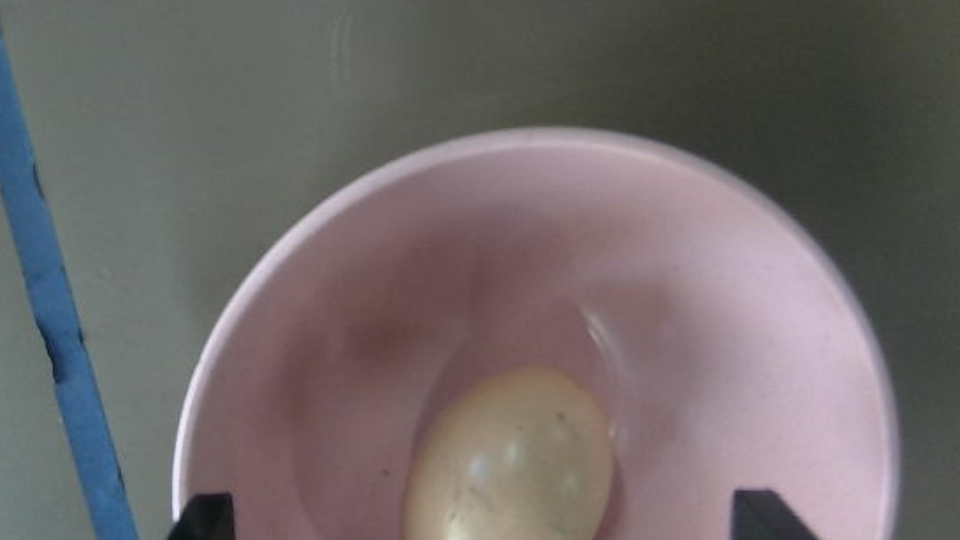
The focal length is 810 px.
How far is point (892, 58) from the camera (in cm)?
19.9
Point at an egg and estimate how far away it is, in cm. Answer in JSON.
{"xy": [509, 481], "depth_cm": 17.7}
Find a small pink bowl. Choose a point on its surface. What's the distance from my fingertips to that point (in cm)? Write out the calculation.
Where the fingertips would meet: at (477, 511), depth ≈ 16.0 cm
Small pink bowl: at (598, 255), depth ≈ 18.4 cm
Forward = object depth - fingertip depth = 18.4 - 16.0 = 2.4 cm
Right of the fingertips ≈ 2.9 cm
Down from the fingertips ≈ -4.9 cm
Straight-line distance = sqrt(forward^2 + right^2 + down^2) = sqrt(2.4^2 + 2.9^2 + (-4.9)^2) = 6.2 cm
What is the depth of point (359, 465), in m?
0.193
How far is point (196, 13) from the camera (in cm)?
19.0
